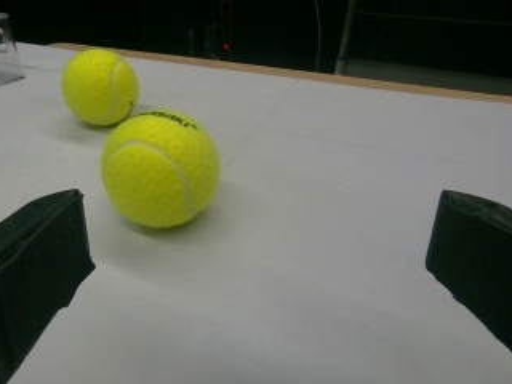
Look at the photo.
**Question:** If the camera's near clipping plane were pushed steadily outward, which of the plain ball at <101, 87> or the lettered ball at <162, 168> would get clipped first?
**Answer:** The lettered ball.

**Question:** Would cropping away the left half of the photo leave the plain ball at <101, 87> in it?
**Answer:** No.

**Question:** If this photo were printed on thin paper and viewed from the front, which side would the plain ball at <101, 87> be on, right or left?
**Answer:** Left.

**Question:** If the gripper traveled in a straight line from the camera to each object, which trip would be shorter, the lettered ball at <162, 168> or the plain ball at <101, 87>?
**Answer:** The lettered ball.

